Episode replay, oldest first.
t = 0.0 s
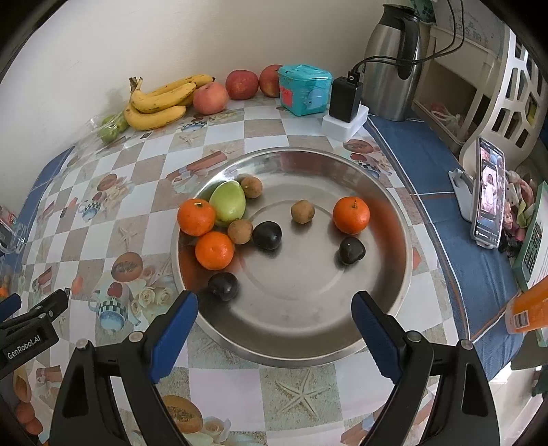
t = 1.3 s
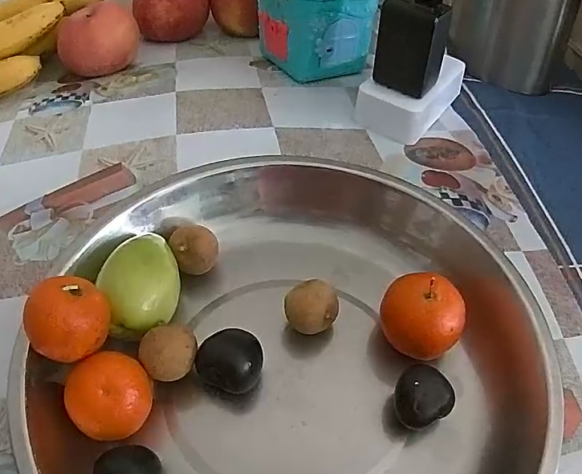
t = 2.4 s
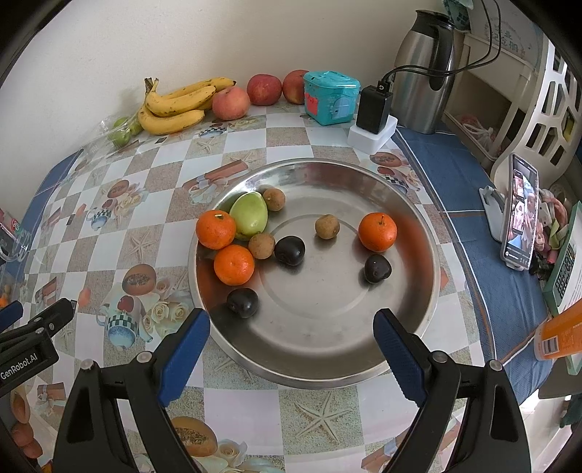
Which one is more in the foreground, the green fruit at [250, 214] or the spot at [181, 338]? the spot at [181, 338]
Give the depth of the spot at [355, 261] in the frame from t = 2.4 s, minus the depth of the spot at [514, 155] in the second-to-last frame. -5.2 inches
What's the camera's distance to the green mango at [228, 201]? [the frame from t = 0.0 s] 8.2 inches
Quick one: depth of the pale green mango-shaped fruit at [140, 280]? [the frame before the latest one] 8.2 inches
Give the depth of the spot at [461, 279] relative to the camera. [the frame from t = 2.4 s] 7.9 inches
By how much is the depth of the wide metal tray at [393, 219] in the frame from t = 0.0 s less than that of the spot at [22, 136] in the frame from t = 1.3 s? 5.6 inches
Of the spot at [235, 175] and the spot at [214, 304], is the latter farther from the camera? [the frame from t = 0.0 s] no
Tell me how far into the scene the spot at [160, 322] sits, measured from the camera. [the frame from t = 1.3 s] 8.3 inches
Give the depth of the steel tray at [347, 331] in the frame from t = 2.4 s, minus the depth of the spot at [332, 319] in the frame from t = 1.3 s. -1.5 inches
